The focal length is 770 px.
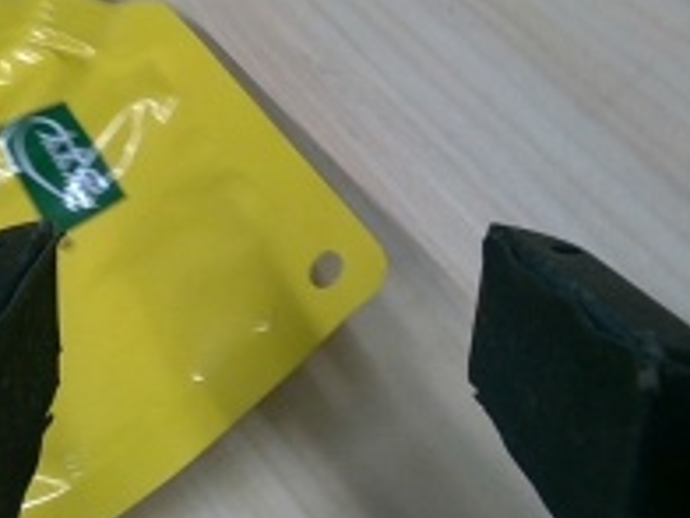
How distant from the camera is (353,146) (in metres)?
0.178

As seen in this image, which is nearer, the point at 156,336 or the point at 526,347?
the point at 526,347

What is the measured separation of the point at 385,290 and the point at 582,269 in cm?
7.7

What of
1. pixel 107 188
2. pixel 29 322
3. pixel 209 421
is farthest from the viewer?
pixel 107 188

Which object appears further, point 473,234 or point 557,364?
point 473,234

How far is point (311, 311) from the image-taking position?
0.514ft

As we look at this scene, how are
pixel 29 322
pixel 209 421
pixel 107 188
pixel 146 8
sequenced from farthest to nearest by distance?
pixel 146 8
pixel 107 188
pixel 209 421
pixel 29 322

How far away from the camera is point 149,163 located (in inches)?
6.69

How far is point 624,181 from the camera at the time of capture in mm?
169

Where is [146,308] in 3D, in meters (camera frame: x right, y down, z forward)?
(-0.041, 0.010, 0.155)

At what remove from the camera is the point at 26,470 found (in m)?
0.082

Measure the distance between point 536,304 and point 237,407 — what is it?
0.075m

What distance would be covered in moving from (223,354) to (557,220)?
0.242 ft

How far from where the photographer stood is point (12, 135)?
0.169 metres

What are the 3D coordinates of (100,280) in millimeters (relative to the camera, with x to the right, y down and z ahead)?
(-53, 5, 160)

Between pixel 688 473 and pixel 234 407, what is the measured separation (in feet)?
0.292

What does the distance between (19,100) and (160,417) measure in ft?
0.285

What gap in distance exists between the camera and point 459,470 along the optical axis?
152 millimetres

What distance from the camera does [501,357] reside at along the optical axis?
3.94 inches

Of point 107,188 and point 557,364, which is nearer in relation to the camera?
point 557,364

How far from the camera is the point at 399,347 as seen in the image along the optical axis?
161 mm

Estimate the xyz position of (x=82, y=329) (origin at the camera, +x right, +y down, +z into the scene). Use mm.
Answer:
(-55, 15, 156)
